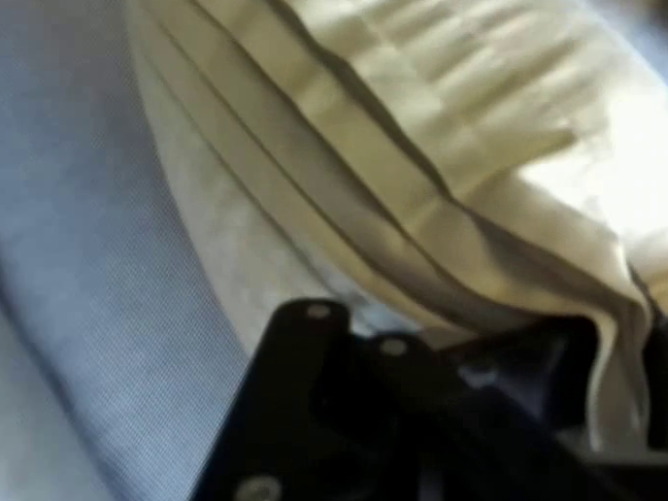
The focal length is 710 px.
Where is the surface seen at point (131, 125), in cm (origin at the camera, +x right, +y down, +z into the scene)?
(-9.5, -6.0, 36.1)

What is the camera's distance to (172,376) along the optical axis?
14.70 inches

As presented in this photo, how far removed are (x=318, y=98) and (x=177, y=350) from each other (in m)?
0.234

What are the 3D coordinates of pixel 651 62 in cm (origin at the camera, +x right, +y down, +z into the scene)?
(21.1, -12.6, 44.7)

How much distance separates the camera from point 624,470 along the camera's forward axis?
8.3 centimetres

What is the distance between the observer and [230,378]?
382mm

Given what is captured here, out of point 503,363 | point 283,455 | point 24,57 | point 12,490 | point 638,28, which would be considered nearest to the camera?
point 283,455

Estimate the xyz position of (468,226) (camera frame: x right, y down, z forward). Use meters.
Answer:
(0.029, -0.005, 0.149)

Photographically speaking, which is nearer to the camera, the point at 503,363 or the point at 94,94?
the point at 503,363

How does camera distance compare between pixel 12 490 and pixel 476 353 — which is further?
pixel 12 490

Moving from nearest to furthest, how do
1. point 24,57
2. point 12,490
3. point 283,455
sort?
point 283,455
point 12,490
point 24,57

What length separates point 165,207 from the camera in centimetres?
36.8

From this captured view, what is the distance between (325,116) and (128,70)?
0.734ft

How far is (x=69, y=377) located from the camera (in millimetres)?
361

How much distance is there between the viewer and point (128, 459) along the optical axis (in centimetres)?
37.1

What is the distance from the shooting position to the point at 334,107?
165 millimetres

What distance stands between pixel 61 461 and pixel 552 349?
0.848 feet

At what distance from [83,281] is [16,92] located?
3.52 inches

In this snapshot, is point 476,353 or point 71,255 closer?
point 476,353

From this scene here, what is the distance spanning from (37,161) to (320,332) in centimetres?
26.9

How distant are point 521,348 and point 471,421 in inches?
1.32

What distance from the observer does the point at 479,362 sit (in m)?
0.115

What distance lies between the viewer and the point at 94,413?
36.5cm
